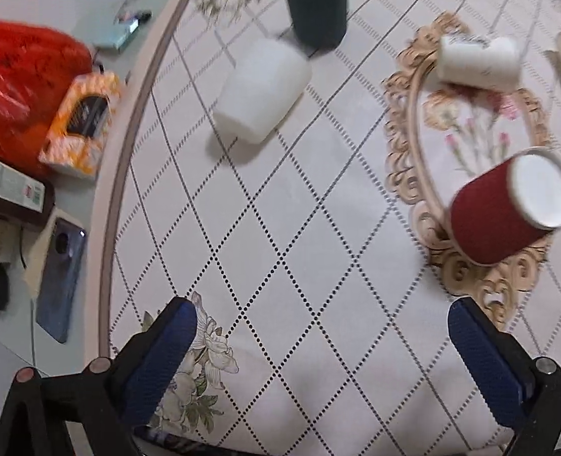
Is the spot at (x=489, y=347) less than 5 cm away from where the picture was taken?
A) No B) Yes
A) No
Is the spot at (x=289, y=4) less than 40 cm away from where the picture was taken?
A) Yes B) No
A) Yes
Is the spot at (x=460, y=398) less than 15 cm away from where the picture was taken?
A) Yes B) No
B) No
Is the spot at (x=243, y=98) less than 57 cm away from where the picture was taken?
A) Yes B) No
A) Yes
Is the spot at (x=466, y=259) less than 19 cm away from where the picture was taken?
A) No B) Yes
A) No
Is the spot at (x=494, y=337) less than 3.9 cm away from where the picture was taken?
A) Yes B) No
B) No
